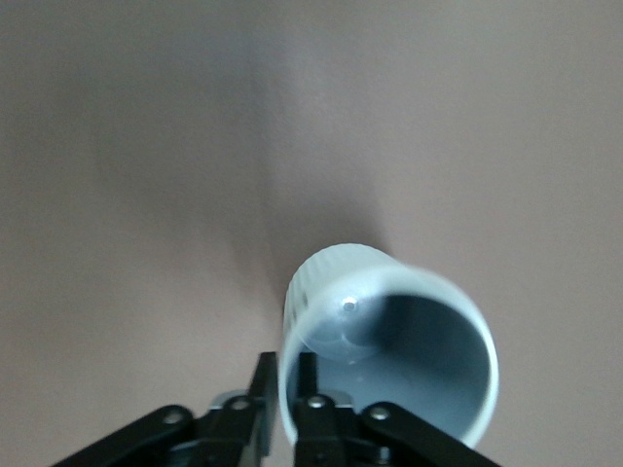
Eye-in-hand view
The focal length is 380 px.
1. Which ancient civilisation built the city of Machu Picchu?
The Inca civilisation
2. What depth does the camera see point (182, 322) at in millimeters?
214 millimeters
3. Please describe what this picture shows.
The picture shows a pale, hollow cup with a ridged outer surface, its rim between the black jaws of a gripper, against a plain greyish-beige surface.
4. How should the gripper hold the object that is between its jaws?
Gently, by its rim or wall
5. What's the camera's distance to the cup at (389, 360) in millimeters?
210 millimeters
